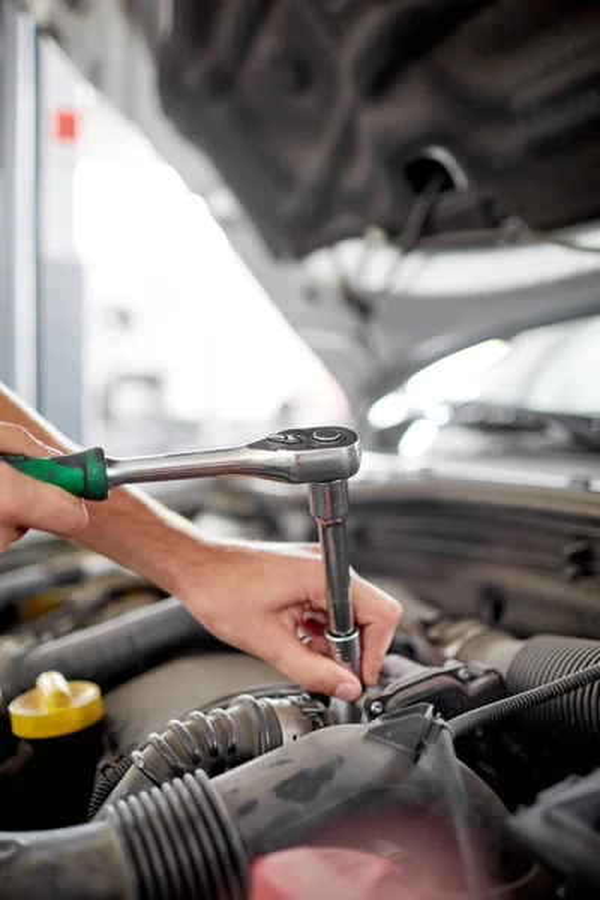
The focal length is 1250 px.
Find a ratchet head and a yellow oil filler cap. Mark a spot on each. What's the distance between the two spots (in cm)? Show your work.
Ratchet head: pixel (311, 455), depth ≈ 65.3 cm
Yellow oil filler cap: pixel (56, 708), depth ≈ 73.4 cm
Offset across the image ≈ 21.1 cm
Depth offset = 73.4 - 65.3 = 8.1 cm
Straight-line distance = sqrt(offset across the image^2 + depth offset^2) = sqrt(21.1^2 + 8.1^2) = 22.6 cm
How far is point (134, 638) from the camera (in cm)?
84.3
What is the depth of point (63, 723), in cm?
73.2
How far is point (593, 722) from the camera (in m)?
0.698
